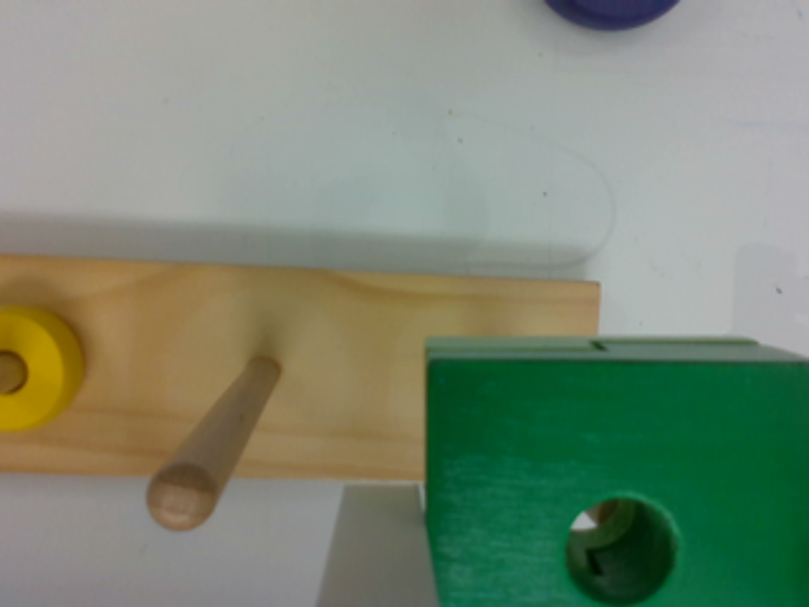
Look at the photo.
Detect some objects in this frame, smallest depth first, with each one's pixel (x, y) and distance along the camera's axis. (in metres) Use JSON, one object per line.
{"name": "yellow ring", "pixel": [51, 352], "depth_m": 0.290}
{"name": "wooden peg board", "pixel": [160, 342], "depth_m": 0.311}

